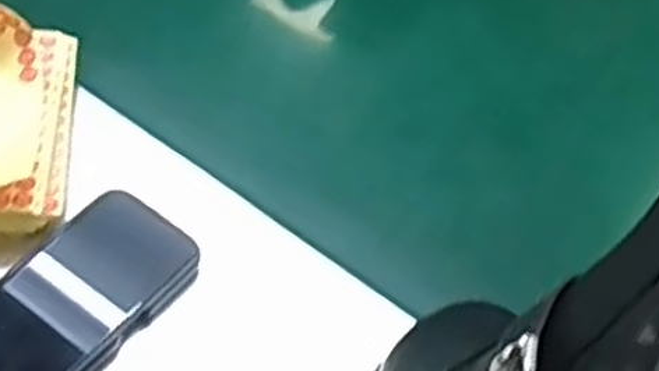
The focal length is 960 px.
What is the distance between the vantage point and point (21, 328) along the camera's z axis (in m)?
0.52

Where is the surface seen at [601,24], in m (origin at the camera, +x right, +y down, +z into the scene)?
(0.238, -0.142, 0.879)

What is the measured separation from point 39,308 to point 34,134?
0.12 m

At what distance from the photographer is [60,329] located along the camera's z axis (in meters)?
0.52

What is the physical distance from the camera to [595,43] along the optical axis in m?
0.85

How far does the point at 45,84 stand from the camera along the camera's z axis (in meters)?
0.63

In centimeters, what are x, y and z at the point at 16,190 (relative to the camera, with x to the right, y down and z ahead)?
(-18.9, 0.3, 56.5)

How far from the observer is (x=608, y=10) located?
903 mm

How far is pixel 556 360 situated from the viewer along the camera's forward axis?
1.054 feet

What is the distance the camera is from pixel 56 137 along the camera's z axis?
2.011 ft

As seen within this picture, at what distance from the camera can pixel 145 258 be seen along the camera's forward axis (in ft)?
1.88

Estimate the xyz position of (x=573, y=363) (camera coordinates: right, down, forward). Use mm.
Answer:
(78, 58, 318)

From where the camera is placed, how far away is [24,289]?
0.55 meters
